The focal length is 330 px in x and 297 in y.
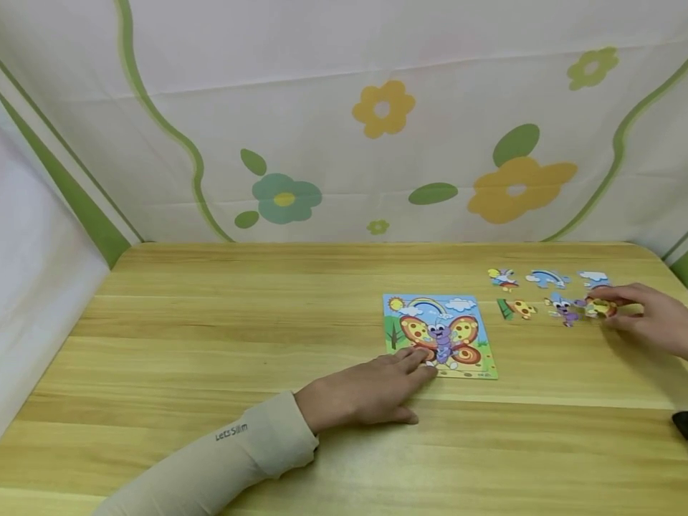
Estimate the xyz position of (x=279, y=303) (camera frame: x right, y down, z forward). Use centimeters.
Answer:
(-11.1, 8.6, 56.3)

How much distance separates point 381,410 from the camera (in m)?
0.369

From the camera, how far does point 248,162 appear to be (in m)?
0.512

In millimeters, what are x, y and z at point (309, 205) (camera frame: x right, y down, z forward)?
(-63, -104, 592)

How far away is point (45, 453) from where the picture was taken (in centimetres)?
39.8

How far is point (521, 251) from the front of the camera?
0.648 metres

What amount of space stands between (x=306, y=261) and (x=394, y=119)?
1.016 ft

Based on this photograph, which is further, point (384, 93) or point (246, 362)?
point (246, 362)

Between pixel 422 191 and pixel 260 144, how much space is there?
0.901 ft

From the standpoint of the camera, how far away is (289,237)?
65.5 cm

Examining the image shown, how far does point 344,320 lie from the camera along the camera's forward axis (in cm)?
54.1

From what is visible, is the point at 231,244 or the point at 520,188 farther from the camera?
the point at 231,244

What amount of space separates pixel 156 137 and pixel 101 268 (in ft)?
1.026

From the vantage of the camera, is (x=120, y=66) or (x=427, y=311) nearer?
(x=120, y=66)

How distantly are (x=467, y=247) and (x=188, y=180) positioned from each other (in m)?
0.524

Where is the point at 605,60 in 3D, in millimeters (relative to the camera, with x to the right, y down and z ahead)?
(296, -250, 407)

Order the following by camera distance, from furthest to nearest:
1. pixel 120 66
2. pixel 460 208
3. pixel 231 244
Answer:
pixel 231 244
pixel 460 208
pixel 120 66

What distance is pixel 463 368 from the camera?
481 mm

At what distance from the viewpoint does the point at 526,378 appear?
0.475 m

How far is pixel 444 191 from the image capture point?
22.36 inches

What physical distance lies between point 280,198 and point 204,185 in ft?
0.429

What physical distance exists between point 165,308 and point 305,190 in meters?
0.334

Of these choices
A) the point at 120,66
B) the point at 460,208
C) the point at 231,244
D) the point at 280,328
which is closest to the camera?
the point at 120,66
